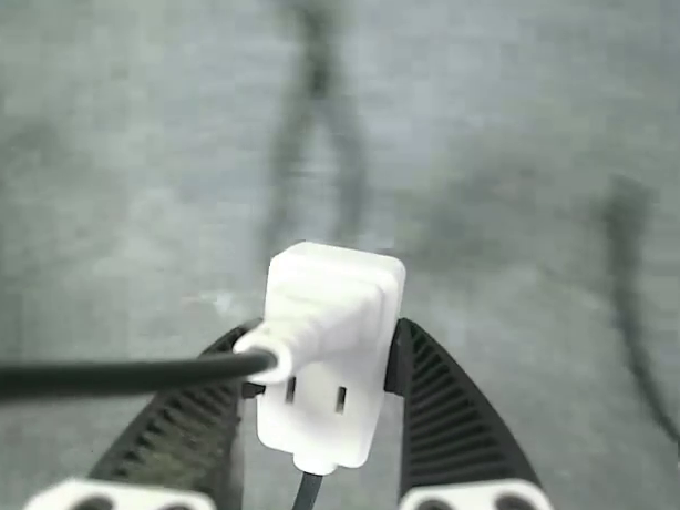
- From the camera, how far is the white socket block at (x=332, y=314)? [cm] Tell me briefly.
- The camera is separated from the white socket block at (x=332, y=314) by 11.4 cm.
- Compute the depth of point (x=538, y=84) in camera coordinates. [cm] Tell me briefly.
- Point (x=538, y=84) appears at a camera distance of 19.4 cm.
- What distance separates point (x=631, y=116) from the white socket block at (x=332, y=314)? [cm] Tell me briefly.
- The distance of point (x=631, y=116) from the white socket block at (x=332, y=314) is about 15.6 cm.
